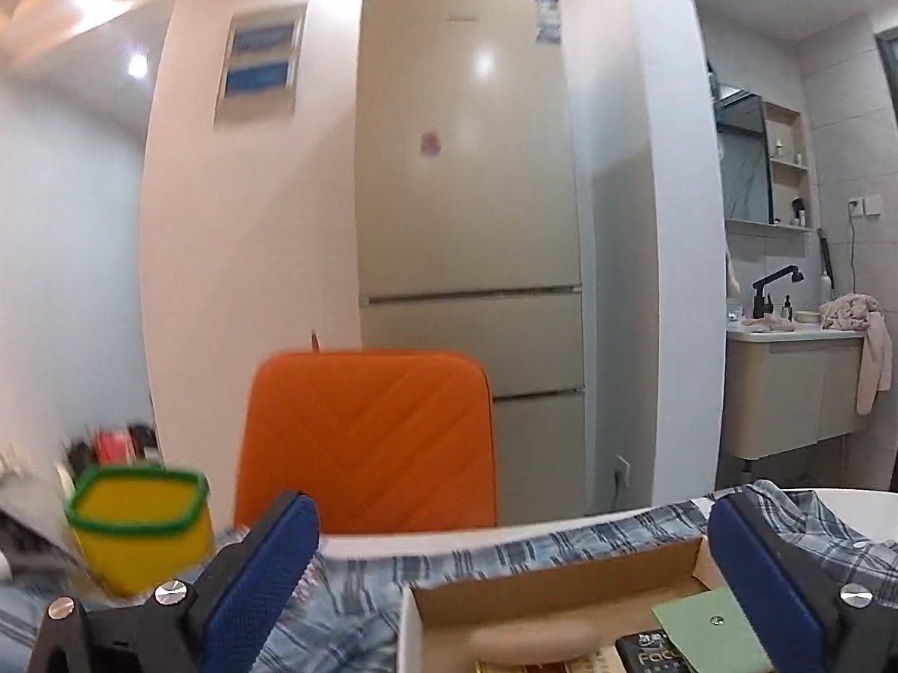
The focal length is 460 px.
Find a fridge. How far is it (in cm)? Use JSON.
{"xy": [467, 215], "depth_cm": 102.1}
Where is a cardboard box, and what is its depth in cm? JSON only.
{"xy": [614, 593], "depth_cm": 32.8}
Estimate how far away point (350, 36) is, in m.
1.33
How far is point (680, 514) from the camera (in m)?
0.47
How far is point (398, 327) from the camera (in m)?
1.03
